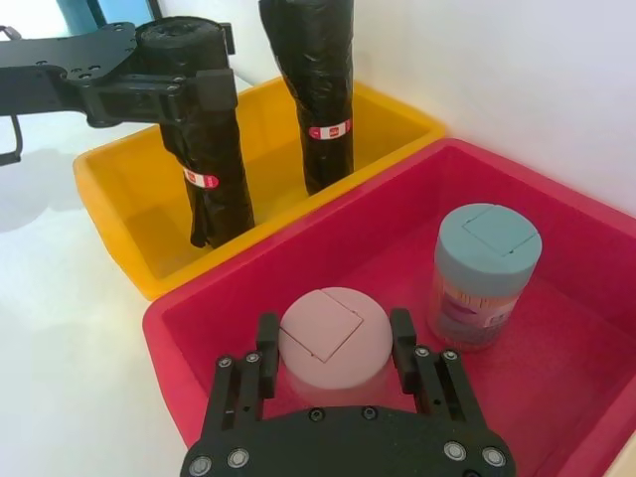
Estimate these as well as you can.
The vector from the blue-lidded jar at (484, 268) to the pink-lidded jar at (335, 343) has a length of 8 centimeters.
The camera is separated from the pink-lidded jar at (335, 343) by 16 centimeters.
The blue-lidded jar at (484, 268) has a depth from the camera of 19 centimeters.
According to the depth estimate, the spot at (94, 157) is 31 centimeters from the camera.
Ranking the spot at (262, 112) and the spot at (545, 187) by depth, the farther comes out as the spot at (262, 112).
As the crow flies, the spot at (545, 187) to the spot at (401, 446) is 20 centimeters.
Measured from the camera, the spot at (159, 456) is 22 centimeters away.
